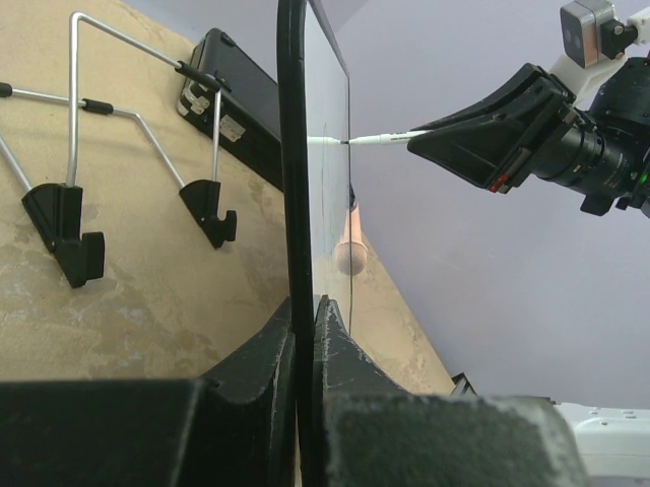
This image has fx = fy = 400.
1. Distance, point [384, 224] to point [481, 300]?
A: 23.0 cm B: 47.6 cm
A
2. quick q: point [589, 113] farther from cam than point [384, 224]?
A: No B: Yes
A
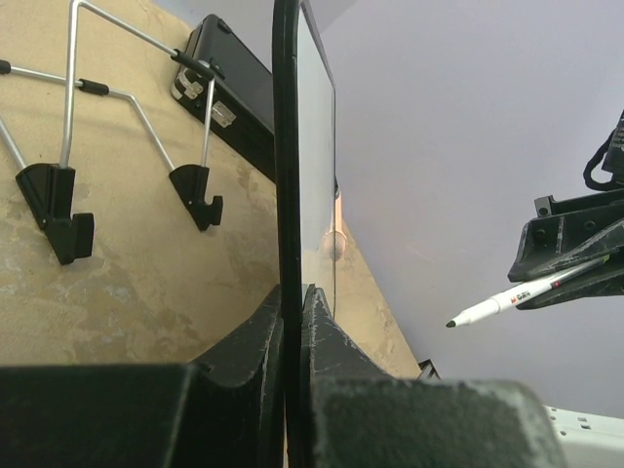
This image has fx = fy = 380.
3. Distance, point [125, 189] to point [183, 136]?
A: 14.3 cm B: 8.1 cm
A
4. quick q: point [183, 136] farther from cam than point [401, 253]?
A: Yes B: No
B
